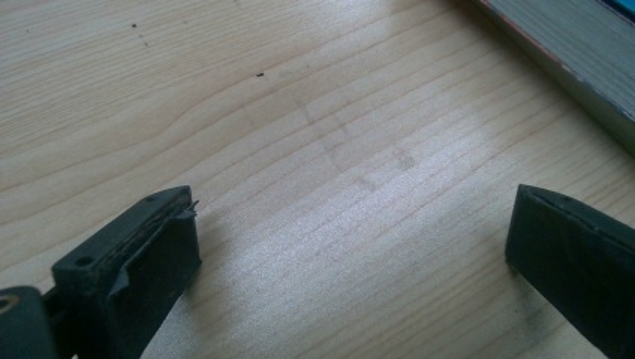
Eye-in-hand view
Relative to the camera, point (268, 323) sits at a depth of 9.1 cm.
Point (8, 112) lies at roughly 12.0 cm from the camera.
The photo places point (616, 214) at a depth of 10.3 cm.
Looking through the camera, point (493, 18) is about 13.4 cm away.
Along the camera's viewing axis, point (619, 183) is 10.7 cm out.
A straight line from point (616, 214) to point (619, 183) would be 1.2 cm long.
